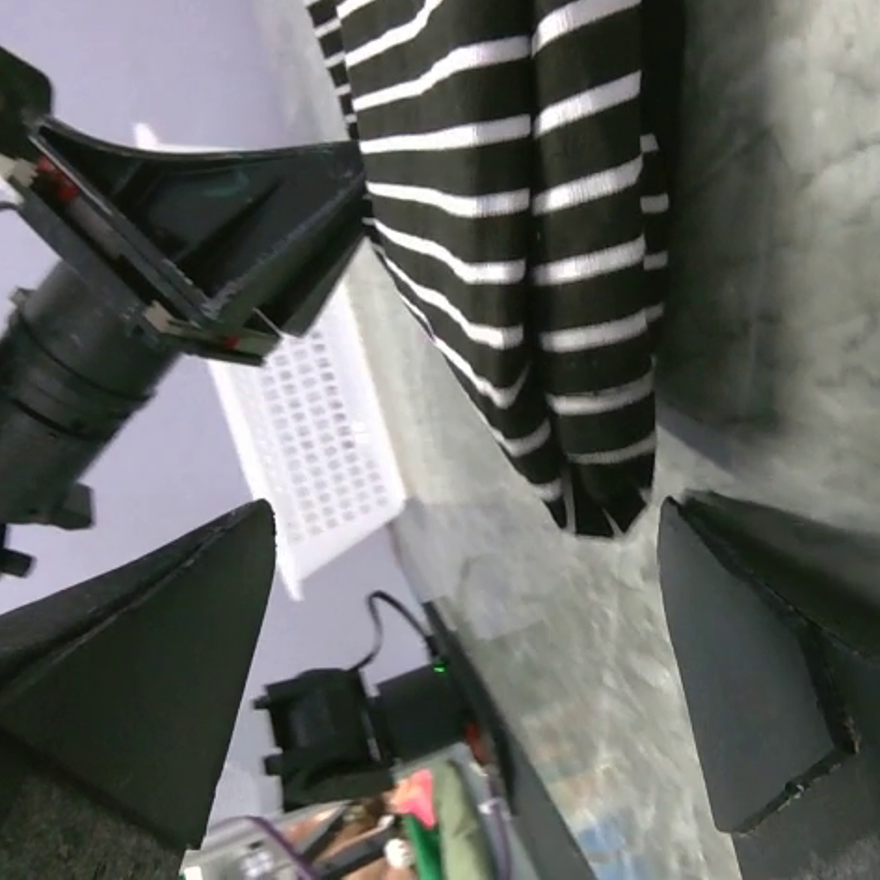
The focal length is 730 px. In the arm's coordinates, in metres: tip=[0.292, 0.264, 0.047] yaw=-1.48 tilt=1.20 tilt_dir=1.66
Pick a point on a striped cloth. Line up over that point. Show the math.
Striped cloth: pixel (495, 108)
Going straight down, the gripper lands at: (640, 463)
Gap right in the picture ≈ -0.008 m
Gap up in the picture ≈ 0.080 m
Picture right, in the arm's axes = (cos(yaw), sin(yaw)) = (cos(-1.48), sin(-1.48)) = (0.091, -0.996)
Picture up, in the arm's axes = (-sin(yaw), cos(yaw)) = (0.996, 0.091)
Move = gap right * picture right + gap up * picture up = -0.008 * (0.091, -0.996) + 0.080 * (0.996, 0.091) = (0.079, 0.015) m
Goal = tip + move = (0.292, 0.264) + (0.079, 0.015) = (0.371, 0.279) m
Length of the move = sqrt(0.079^2 + 0.015^2) = 0.080 m
Lined up already (within 0.02 m)? 0.080 >= 0.02, so no
